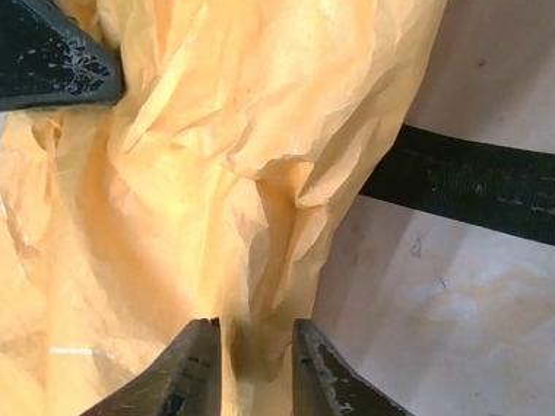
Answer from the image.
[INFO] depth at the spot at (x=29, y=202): 18.3 cm
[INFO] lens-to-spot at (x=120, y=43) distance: 17.4 cm
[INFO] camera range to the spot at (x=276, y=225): 14.8 cm
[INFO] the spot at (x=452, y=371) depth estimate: 16.1 cm
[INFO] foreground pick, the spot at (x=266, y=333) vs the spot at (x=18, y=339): the spot at (x=266, y=333)
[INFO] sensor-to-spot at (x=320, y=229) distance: 15.0 cm
